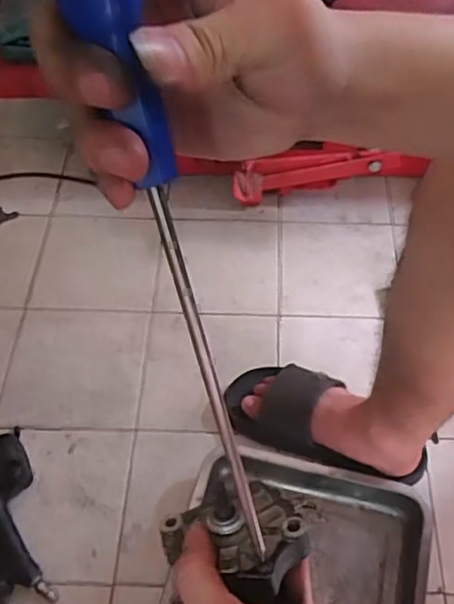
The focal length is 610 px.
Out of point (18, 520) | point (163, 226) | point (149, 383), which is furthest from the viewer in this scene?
point (149, 383)

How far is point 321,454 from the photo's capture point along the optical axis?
0.796 m

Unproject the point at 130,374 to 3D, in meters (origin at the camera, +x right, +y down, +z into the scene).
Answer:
(-0.141, 0.108, 0.906)

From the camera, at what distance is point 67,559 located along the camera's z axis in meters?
0.758

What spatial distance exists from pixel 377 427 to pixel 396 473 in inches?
4.41

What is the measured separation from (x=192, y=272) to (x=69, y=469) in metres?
0.373

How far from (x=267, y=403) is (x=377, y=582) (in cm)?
26.5

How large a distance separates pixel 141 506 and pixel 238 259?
44.0 centimetres

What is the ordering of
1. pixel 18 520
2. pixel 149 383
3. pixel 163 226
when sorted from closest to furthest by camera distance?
pixel 163 226
pixel 18 520
pixel 149 383

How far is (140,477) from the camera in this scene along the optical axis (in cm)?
83.2

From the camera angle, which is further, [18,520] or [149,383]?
[149,383]

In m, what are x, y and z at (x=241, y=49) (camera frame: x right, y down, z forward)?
(0.005, -0.083, 0.204)

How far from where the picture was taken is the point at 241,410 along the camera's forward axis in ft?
2.802

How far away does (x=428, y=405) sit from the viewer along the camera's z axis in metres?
0.601

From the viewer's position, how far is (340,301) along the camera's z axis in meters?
0.984

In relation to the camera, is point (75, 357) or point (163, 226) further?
point (75, 357)

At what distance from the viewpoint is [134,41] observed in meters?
0.184

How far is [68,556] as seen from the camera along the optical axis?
2.495ft

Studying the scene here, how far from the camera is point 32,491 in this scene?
2.667 ft

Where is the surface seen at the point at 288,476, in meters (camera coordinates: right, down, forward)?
(0.082, 0.232, 0.796)

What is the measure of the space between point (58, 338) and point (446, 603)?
657 millimetres

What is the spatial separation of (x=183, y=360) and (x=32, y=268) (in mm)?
311

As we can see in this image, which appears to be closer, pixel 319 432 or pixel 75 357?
pixel 319 432
